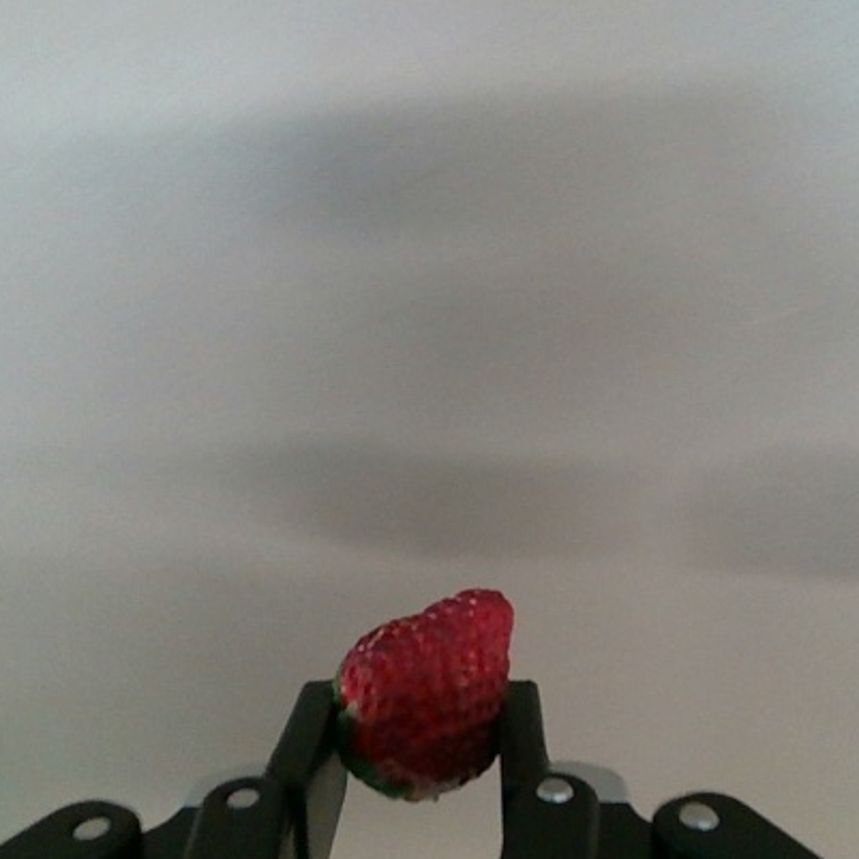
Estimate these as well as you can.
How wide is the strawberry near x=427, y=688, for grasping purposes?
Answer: 3.0 centimeters
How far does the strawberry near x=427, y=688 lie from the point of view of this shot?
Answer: 14.1 centimeters
